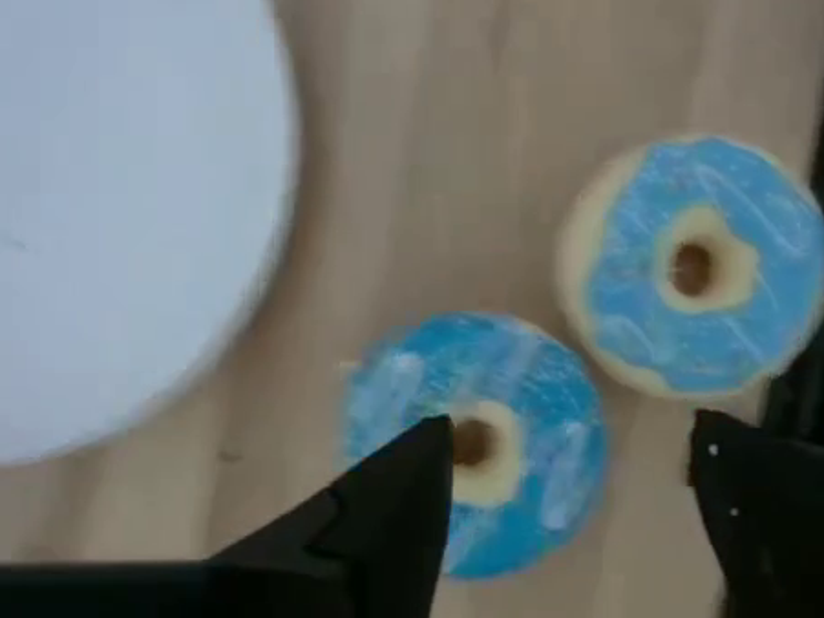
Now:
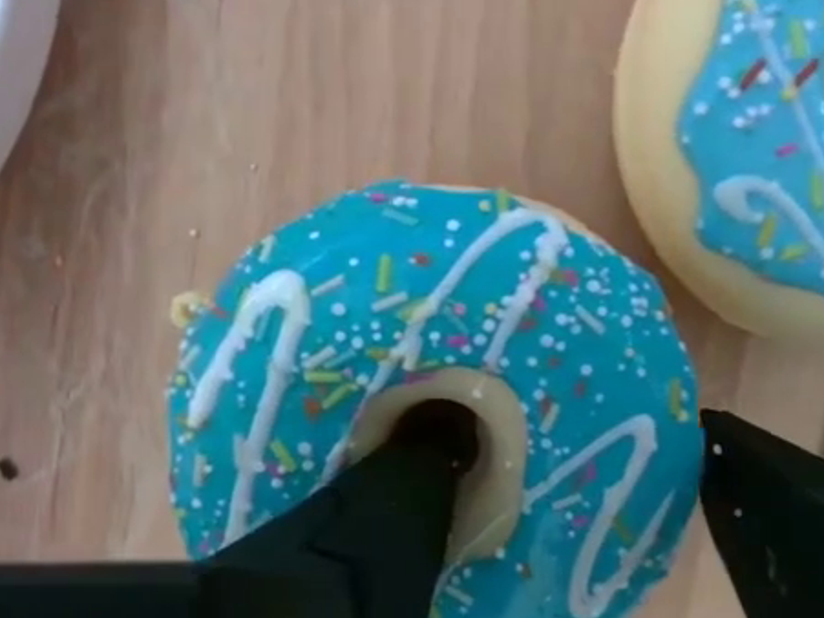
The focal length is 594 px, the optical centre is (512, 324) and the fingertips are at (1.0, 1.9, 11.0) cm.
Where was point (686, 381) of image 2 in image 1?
[595, 404]
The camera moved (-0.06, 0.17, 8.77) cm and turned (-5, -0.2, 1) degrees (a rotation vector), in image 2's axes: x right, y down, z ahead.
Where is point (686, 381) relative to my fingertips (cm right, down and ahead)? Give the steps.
Same point in image 1: (595, 404)
Lens distortion: small
Without the rotation = (595, 404) rotated by (5, 0.2, -1) degrees = (597, 350)
Disparity in x = 597 - 686 = -89 px
Pixels from centre = 597 - 512 = 85 px
Depth = (focal length * move right - pixels from centre * move ahead) / disparity = (594 * (-0.06) - 85 * 8.77) / (-89) = (-35.64 - 745.45) / (-89) = -781.09 / (-89) = 8.8 cm
Right of the camera = (x - centre x) * depth / focal length = (686 - 512) * 8.8 / 594 = 2.6 cm
Down from the camera = (y - centre y) * depth / focal length = (381 - 324) * 8.8 / 594 = 0.8 cm
Offset = (right, down, depth) - fingertips = (2.6, 0.8, 8.8) - (1.0, 1.9, 11.0) = (1.6, -1.1, -2.2) cm
Between the fingers? maybe
